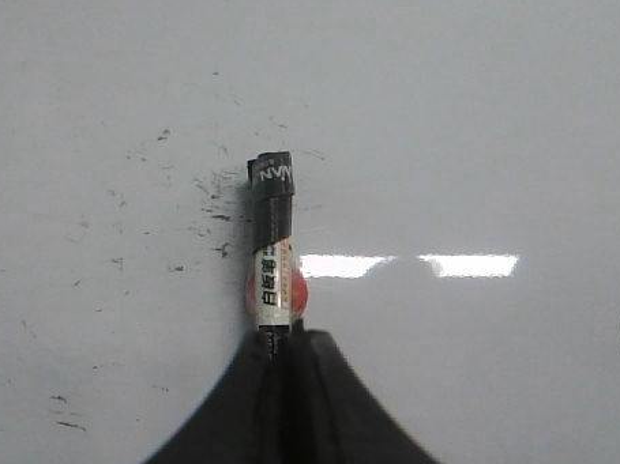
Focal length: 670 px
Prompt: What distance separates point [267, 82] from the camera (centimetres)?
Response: roughly 33.9 centimetres

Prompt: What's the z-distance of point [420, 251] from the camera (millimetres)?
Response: roughly 337 millimetres

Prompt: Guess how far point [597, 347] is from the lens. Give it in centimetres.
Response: roughly 33.7 centimetres

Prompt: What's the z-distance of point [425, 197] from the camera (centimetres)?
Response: roughly 34.0 centimetres

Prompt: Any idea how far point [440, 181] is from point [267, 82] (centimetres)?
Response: roughly 10.1 centimetres

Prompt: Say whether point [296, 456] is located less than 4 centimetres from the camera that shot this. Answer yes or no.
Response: no

